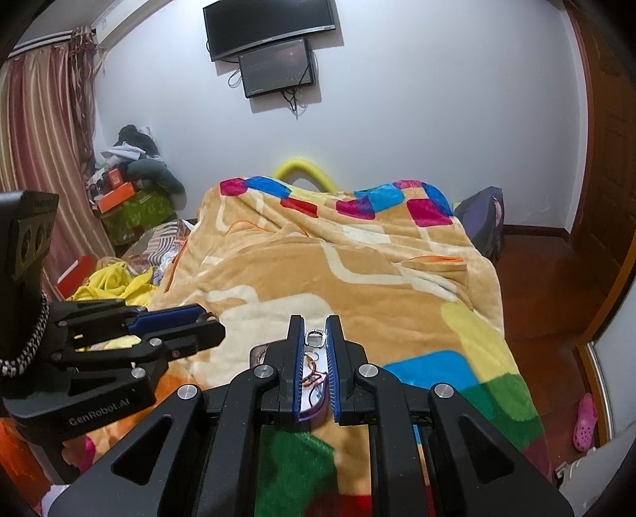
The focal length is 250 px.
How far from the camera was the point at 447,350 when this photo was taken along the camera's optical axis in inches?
8.96

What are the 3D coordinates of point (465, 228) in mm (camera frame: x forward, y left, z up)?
(1119, -836, 184)

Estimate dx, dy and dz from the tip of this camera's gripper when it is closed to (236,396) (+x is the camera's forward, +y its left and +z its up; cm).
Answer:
(-6.4, 2.3, -0.4)

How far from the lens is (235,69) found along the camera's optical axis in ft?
3.45

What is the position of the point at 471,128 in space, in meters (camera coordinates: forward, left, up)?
(1.000, -0.907, 0.757)

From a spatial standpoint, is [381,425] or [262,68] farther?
[262,68]

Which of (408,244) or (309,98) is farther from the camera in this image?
(309,98)

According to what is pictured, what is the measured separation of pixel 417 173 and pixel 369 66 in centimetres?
66.8

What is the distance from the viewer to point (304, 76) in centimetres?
99.3

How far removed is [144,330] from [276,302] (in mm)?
211

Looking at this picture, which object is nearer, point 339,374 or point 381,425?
point 381,425

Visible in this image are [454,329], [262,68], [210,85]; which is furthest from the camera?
[210,85]

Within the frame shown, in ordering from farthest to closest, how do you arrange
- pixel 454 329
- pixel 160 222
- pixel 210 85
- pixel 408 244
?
1. pixel 160 222
2. pixel 210 85
3. pixel 408 244
4. pixel 454 329

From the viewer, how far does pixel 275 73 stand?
3.267 ft

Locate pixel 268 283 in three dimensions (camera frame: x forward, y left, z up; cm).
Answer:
(35.3, 6.0, -3.0)

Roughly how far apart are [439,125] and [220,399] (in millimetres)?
1465

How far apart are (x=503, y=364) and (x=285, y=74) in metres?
1.40

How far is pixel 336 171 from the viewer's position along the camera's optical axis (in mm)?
1353

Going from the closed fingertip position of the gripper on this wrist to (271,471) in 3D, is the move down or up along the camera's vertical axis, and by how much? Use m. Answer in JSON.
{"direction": "down", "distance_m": 0.139}

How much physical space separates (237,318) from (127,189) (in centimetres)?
148.8

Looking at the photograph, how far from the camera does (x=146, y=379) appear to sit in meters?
0.08

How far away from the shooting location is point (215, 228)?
0.63m

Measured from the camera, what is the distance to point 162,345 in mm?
106

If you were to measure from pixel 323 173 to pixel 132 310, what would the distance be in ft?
4.46

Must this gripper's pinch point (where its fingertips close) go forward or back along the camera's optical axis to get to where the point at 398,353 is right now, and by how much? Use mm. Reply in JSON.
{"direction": "forward", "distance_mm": 111}

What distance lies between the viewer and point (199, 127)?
1.30 metres

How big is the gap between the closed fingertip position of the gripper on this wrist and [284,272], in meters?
0.24
